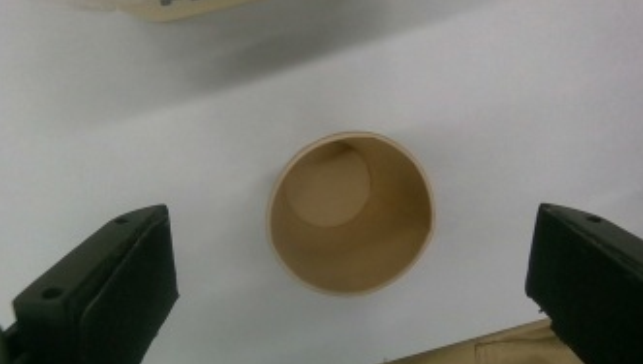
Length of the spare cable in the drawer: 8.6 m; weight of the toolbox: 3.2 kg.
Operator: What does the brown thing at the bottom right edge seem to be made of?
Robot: It looks like cardboard or wood, though only a small part of it is visible.
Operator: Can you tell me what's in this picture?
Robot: It looks down into an empty tan cup on a white surface, with a black gripper finger on each side, part of a cream-coloured object at the top edge and something brown at the bottom right.
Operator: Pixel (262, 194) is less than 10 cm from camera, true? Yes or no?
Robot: no
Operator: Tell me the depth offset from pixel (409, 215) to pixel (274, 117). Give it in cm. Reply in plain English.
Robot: By about 4.1 cm.
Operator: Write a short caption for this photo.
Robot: An empty tan cup sits on a white surface between two black gripper fingers.
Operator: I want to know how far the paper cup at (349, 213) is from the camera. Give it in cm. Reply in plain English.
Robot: 26.0 cm or so.
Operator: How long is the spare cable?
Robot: The spare cable is 8.6 m long.
